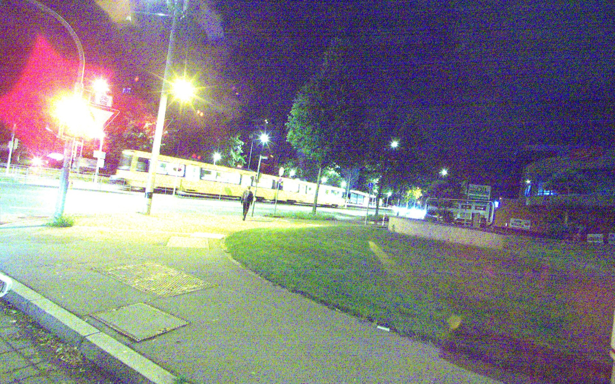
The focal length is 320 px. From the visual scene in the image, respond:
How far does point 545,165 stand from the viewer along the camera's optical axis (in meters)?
47.6

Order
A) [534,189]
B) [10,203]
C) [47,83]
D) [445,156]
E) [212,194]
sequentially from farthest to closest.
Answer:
[445,156], [534,189], [47,83], [212,194], [10,203]

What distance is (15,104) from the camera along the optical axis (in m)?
40.3

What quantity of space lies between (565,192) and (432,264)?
8.81 m

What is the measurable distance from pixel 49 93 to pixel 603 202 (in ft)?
240

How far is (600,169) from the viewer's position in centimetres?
3992

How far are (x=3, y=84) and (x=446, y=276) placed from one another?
55.7 metres

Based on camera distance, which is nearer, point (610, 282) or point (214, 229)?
point (610, 282)

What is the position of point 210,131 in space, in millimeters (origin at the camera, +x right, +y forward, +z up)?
(-17510, 56518, 11916)

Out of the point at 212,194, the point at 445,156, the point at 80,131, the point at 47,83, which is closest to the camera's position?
the point at 80,131

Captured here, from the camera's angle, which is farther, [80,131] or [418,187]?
[418,187]

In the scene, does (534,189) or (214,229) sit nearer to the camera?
(214,229)

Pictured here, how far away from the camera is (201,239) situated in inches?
343

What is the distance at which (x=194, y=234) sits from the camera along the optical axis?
30.7 feet

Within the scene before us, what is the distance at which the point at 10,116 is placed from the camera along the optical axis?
3998 centimetres

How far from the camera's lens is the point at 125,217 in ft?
38.6

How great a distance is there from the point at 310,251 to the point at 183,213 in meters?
11.6

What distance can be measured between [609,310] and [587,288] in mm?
738

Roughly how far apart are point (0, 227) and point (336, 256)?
8.04 m

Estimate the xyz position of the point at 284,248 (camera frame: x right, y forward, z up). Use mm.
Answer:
(-561, 7151, -1045)

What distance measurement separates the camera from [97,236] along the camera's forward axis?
294 inches

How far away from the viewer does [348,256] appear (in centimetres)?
636

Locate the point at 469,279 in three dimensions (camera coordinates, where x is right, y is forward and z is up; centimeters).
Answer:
(268, 530, -127)
